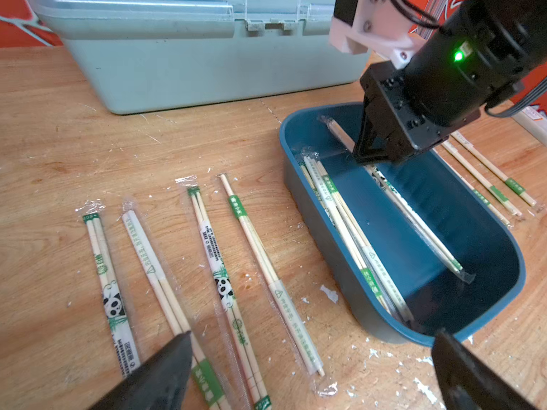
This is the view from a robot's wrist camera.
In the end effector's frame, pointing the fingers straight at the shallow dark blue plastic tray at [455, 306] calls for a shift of 0.139 m to the right and 0.095 m down.
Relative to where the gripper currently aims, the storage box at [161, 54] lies 0.161 m to the left and 0.110 m up.
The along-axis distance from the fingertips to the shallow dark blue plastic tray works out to 0.103 m.
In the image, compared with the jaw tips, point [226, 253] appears higher.
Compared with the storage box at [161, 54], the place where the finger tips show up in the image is lower.
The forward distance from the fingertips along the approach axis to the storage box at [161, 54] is 0.241 m.
